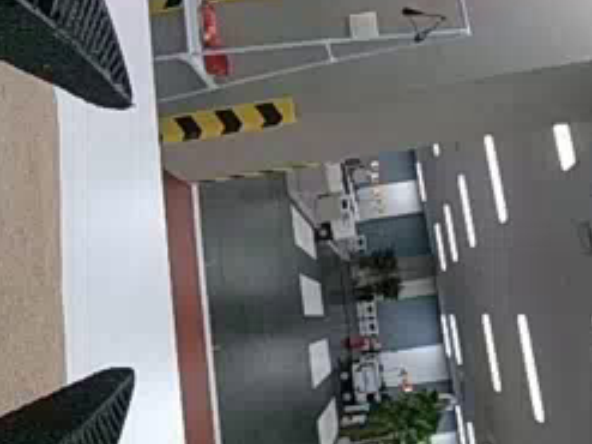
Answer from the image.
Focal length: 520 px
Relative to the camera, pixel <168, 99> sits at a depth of 2.41m.
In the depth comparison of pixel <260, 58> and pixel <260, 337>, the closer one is pixel <260, 58>.
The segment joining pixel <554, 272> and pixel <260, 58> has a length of 3.65m.
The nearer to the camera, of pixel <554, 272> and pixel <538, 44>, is pixel <538, 44>.
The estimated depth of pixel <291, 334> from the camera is 5.68m.
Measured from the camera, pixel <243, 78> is 2.35m away.
